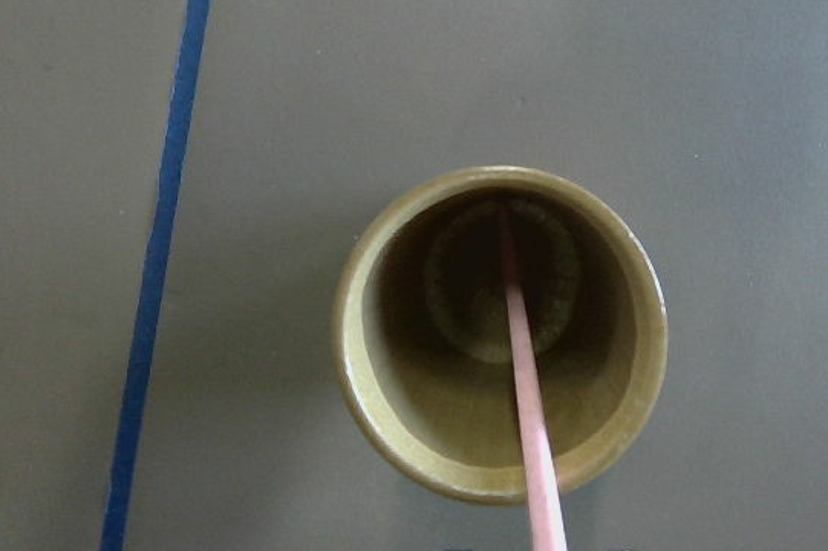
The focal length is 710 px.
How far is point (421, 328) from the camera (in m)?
0.281
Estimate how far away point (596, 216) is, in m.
0.173
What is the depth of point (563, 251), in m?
0.291
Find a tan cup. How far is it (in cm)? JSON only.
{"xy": [421, 326], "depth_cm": 28.3}
